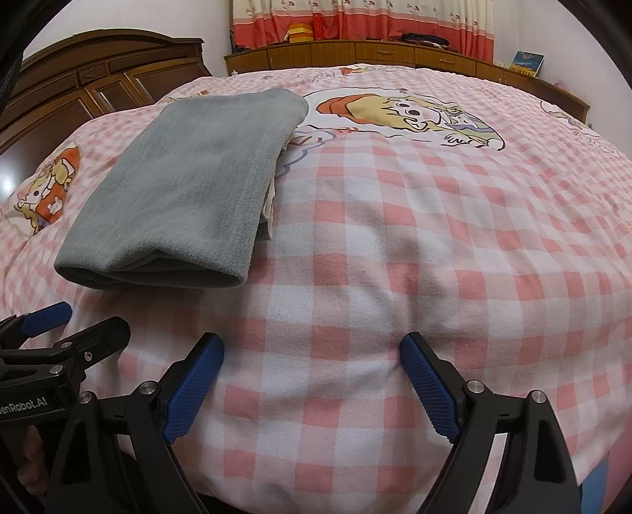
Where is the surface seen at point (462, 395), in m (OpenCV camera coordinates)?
(0.048, 0.044, 0.062)

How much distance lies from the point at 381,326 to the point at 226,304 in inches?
2.92

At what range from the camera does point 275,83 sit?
562 millimetres

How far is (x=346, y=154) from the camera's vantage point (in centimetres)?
16.6

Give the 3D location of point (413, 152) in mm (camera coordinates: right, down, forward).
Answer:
(76, -83, 174)

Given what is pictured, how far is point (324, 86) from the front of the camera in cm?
42.6

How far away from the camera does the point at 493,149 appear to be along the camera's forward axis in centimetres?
20.7

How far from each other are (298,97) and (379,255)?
17.2 cm

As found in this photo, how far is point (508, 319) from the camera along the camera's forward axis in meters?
0.091

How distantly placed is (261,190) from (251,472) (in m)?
0.127

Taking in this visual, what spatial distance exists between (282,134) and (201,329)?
0.119 meters

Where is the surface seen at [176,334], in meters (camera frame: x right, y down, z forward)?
(-0.072, 0.039, 0.111)

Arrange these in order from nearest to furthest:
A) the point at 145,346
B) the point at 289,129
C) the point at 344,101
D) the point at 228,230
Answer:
the point at 228,230 < the point at 145,346 < the point at 289,129 < the point at 344,101

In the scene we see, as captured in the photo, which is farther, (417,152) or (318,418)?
(417,152)

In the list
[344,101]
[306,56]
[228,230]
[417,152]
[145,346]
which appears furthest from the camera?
[306,56]

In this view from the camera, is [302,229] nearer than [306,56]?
Yes

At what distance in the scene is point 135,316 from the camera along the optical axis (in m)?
0.118

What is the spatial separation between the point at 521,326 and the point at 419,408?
6.3 cm

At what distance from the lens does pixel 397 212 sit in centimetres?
12.7

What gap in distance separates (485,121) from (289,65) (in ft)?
6.812

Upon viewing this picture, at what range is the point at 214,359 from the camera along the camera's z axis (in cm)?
9.6

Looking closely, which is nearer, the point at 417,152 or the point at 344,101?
the point at 417,152

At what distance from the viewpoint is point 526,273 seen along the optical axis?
0.101 metres
